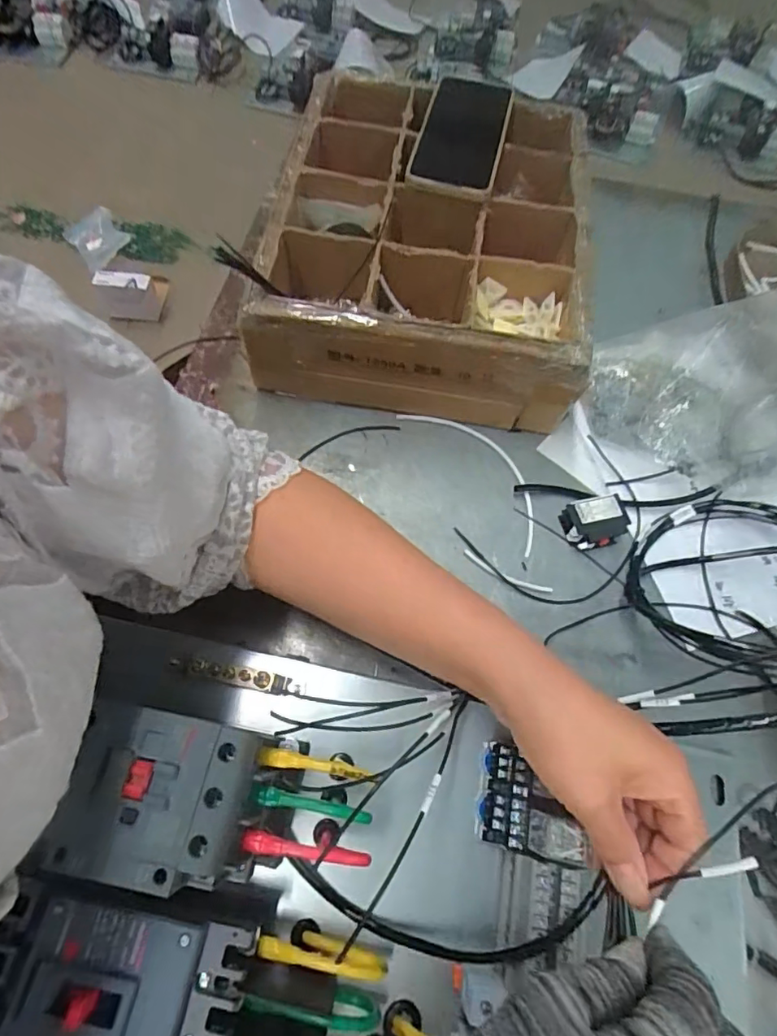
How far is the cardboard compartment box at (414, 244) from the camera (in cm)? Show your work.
Edges: (410, 81), (410, 413)
True size ≈ 32.2 cm
Apparent size = 413 - 81 = 332 px
Focal length ≈ 520 px
Distance = focal length * true size / apparent size = 520 * 32.2 / 332 = 50.4 cm
